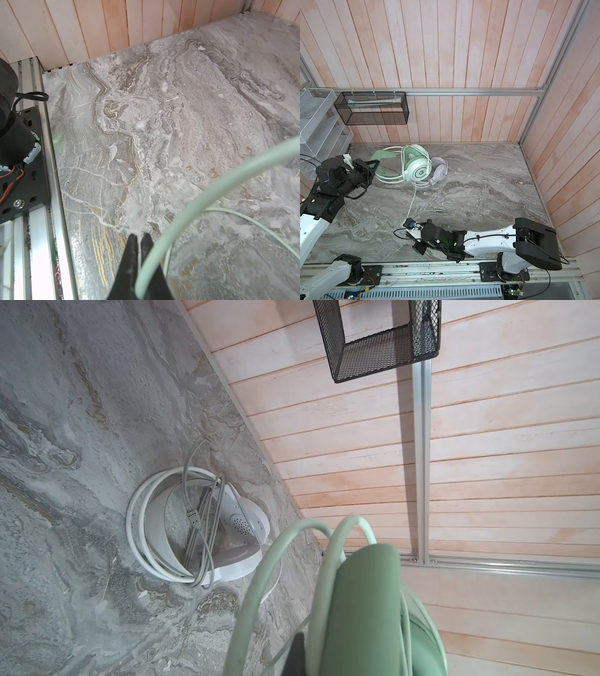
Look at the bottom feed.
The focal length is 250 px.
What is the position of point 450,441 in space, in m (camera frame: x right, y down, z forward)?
(0.337, -0.097, 0.550)

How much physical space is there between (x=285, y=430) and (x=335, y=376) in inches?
11.92

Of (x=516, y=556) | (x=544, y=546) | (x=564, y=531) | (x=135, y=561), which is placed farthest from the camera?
(x=516, y=556)

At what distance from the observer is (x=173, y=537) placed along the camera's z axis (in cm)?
40.9

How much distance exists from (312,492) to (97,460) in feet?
1.786

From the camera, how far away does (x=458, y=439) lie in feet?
1.783

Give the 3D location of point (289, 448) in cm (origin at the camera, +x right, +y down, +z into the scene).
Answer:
(-2.6, -9.4, 67.6)

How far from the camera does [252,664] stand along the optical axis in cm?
56.0

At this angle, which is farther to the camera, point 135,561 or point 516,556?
point 516,556

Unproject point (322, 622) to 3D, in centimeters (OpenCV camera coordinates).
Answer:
(0.7, 3.8, 7.4)

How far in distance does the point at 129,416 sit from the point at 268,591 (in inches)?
17.92

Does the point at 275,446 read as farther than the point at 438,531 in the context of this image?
No

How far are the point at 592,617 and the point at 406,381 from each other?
808mm

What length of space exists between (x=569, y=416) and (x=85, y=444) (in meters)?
0.776

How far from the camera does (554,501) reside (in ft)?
1.925

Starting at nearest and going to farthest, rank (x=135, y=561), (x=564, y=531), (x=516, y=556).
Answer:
1. (x=135, y=561)
2. (x=564, y=531)
3. (x=516, y=556)

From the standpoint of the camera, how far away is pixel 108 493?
33.3cm

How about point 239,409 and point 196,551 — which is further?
point 239,409

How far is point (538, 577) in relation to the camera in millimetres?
730

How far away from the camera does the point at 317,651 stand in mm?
70

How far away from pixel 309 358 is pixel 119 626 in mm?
499

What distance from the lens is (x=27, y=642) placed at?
25.7cm

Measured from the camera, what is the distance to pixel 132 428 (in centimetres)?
36.3
